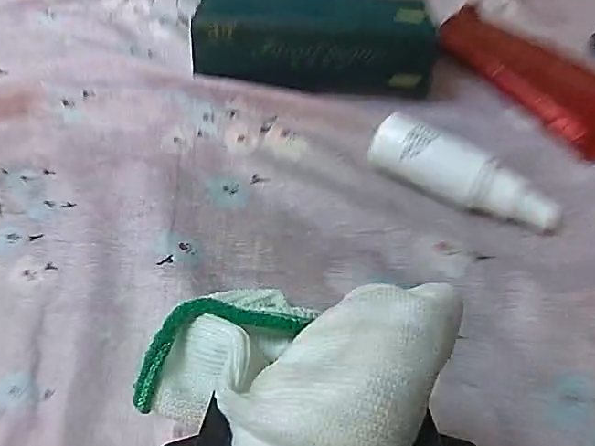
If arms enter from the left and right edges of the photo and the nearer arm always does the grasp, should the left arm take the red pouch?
No

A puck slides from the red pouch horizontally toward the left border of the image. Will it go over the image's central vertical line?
Yes

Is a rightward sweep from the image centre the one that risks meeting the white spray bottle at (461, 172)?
Yes

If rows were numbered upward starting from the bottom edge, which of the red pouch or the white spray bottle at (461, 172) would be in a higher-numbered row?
The red pouch

